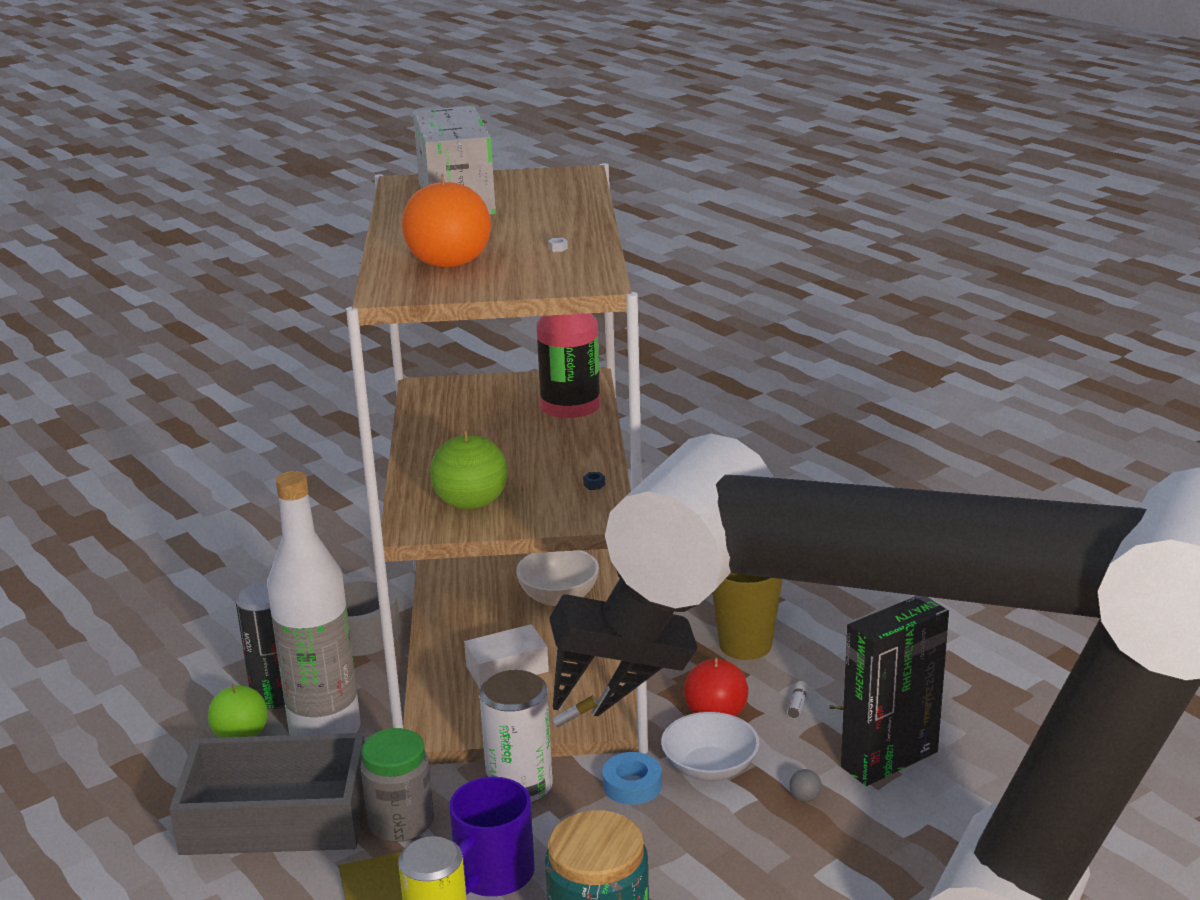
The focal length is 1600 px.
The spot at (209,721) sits 1.7 m from the camera.
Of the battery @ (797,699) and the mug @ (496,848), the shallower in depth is the mug.
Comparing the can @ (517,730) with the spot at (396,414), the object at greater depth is the spot at (396,414).
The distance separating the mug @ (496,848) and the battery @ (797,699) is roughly 0.4 m.
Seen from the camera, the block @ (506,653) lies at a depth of 1.7 m.
